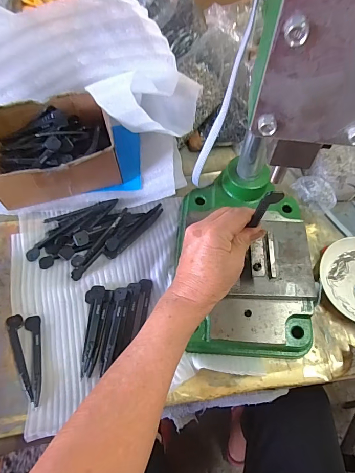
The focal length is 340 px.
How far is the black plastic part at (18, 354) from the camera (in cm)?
37.7
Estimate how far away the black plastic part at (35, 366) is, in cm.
37.6
